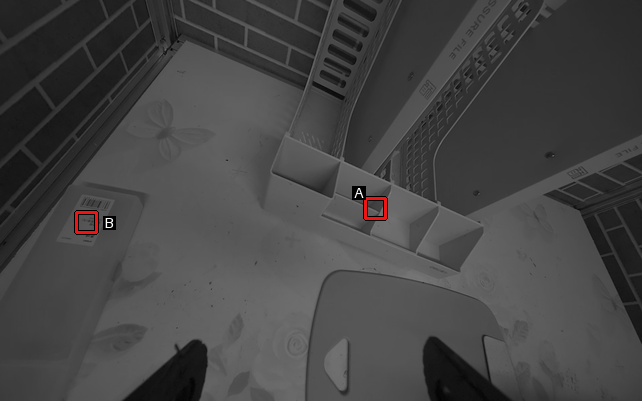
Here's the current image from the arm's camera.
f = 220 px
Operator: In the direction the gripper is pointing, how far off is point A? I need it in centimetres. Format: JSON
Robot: {"value_cm": 24.2}
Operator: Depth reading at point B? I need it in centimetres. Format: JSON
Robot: {"value_cm": 25.3}
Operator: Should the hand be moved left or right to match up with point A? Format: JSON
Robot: {"value": "right"}
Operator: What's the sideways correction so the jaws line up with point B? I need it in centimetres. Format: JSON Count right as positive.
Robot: {"right_cm": -25.6}
